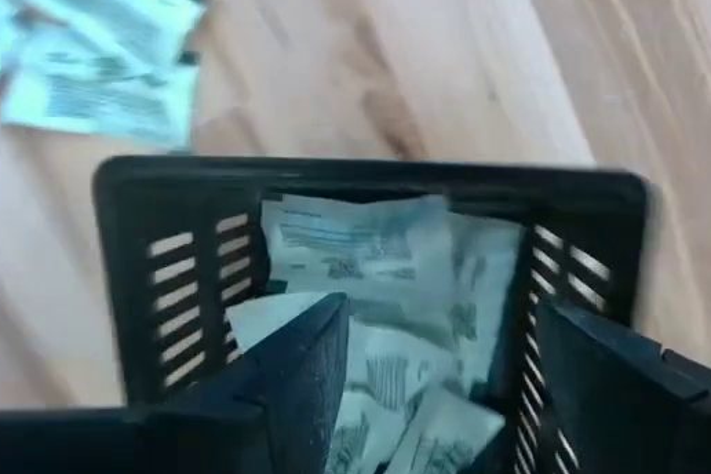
Q: Which way should the end effector shift to line up with the black gridded tray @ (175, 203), left or right?
A: left
Q: How far is the black gridded tray from where the picture was taken? (Unit: centimetres) Round it. Just the number.
A: 10
